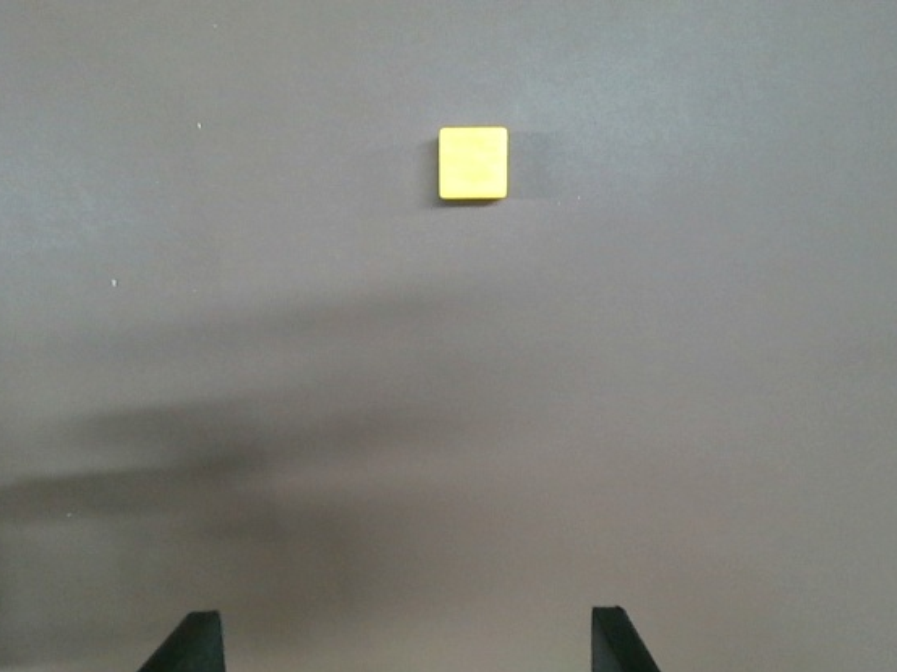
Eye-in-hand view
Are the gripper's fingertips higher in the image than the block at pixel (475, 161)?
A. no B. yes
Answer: A
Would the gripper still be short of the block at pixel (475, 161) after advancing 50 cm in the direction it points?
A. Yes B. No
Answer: B
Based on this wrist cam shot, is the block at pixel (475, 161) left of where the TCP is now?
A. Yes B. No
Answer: B
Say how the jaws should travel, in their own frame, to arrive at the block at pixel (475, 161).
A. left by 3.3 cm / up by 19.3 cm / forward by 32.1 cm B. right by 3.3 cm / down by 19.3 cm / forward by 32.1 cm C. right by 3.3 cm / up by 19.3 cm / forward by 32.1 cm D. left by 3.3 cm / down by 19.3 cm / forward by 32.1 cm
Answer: C
